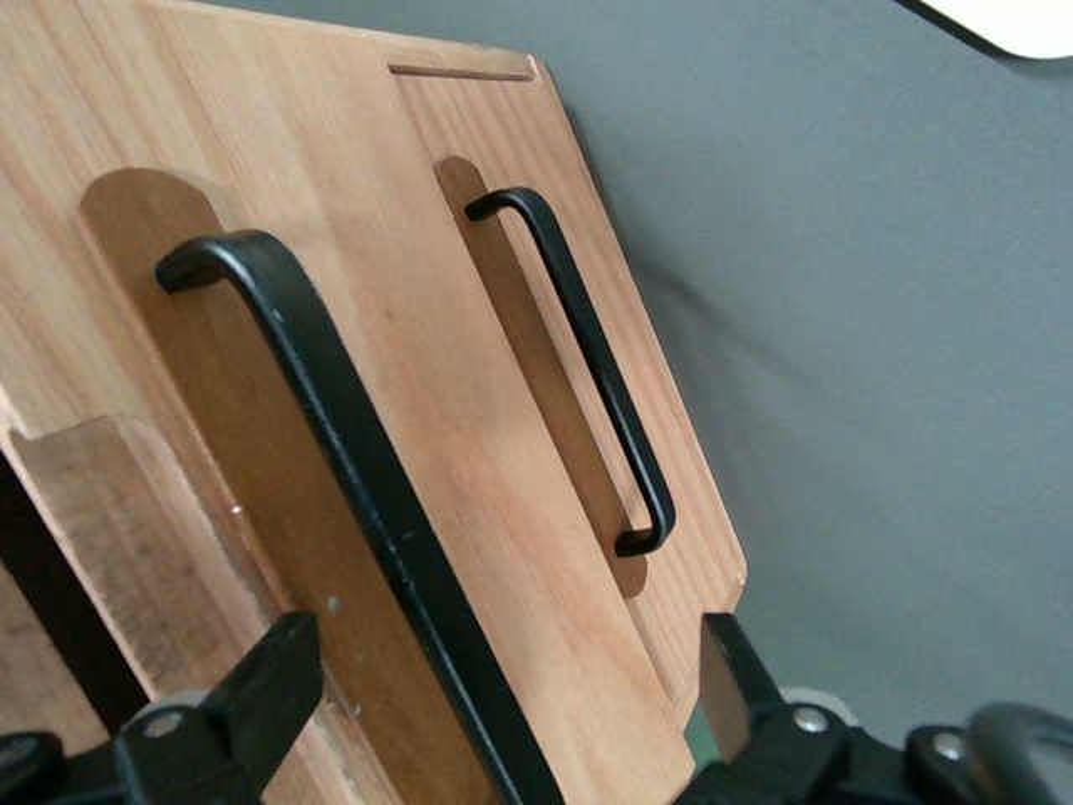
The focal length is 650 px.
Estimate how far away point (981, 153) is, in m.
0.282
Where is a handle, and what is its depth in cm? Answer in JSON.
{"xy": [270, 277], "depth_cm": 13.0}
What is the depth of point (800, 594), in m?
0.412
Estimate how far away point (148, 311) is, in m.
0.146
